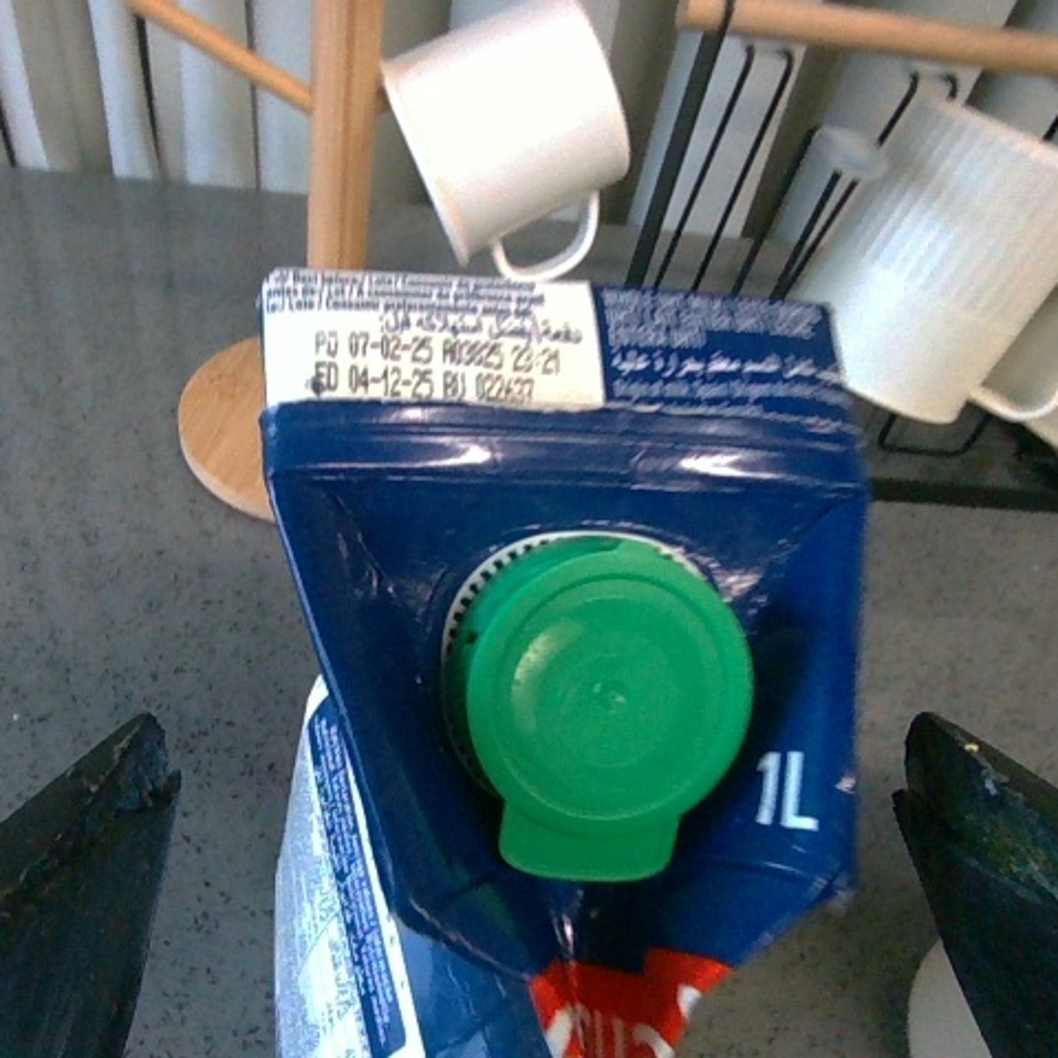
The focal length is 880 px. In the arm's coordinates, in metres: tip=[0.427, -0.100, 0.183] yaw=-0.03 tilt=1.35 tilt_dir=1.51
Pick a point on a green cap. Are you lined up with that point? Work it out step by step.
Green cap: pixel (600, 695)
Spot straight below the gripper: (520, 728)
Gap right in the image ≈ 0.002 m
Gap up in the image ≈ -0.010 m (measured in the arm's xy plane; from this camera angle, the point appears above the landing spot)
Image right, in the arm's axes = (cos(yaw), sin(yaw)) = (cos(-0.03), sin(-0.03)) = (1.000, -0.030)
Image up, in the arm's axes = (-sin(yaw), cos(yaw)) = (0.030, 1.000)
Move = gap right · image right + gap up · image up = 0.002 · (1.000, -0.030) + (-0.010) · (0.030, 1.000) = (0.002, -0.010) m
New position = tip + move = (0.427, -0.100) + (0.002, -0.010) = (0.429, -0.110) m
Length of the move = √(0.002² + (-0.010)²) = 0.010 m
Lined up (within 0.02 m)? 0.010 < 0.02, so yes
